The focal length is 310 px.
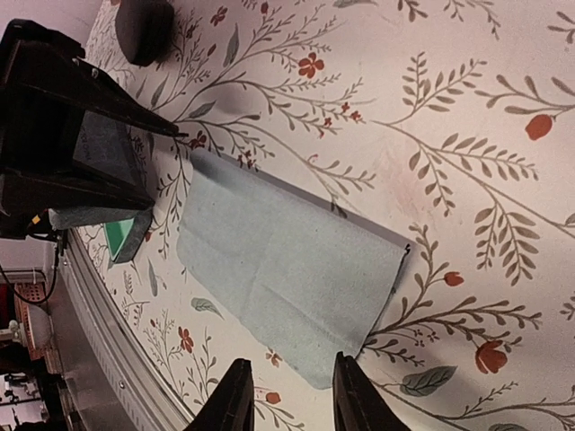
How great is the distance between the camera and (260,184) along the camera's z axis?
0.147 metres

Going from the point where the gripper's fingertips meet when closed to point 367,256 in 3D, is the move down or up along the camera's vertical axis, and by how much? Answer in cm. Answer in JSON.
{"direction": "up", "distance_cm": 3.6}

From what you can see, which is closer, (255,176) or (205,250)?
(255,176)

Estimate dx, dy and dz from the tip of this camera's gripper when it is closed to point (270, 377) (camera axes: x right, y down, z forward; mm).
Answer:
(-11, 32, 49)

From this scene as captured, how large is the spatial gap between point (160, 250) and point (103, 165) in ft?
0.271

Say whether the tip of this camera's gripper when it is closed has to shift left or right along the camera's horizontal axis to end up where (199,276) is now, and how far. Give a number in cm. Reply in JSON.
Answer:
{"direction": "left", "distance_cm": 5.6}

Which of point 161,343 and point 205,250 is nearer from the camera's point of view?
point 205,250

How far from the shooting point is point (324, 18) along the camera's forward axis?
0.129m

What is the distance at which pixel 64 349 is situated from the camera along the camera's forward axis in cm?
51.2

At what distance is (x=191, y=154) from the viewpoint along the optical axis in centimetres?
18.6

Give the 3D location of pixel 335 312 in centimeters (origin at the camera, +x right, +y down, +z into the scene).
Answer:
(1.9, 4.1, 12.1)

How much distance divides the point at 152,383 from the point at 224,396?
21.6cm

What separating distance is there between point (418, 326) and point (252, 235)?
0.088 metres

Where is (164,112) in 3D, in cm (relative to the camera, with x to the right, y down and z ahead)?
(-9.7, -7.9, 21.7)

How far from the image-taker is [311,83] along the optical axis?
13.3cm

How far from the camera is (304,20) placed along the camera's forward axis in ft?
0.449

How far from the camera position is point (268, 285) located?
0.475 feet

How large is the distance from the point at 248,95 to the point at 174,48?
120 mm

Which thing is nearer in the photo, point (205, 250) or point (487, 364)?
point (487, 364)

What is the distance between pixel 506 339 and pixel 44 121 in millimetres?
229

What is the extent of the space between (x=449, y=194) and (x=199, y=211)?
0.450ft

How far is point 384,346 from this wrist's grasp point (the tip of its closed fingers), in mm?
38

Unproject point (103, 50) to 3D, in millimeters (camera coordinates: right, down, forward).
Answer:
(-295, -260, 380)

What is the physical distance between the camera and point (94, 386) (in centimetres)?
35.7

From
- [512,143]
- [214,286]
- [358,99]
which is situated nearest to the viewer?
[512,143]

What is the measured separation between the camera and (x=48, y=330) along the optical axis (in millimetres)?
590

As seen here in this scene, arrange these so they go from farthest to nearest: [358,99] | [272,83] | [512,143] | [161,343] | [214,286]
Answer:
[161,343]
[214,286]
[272,83]
[358,99]
[512,143]
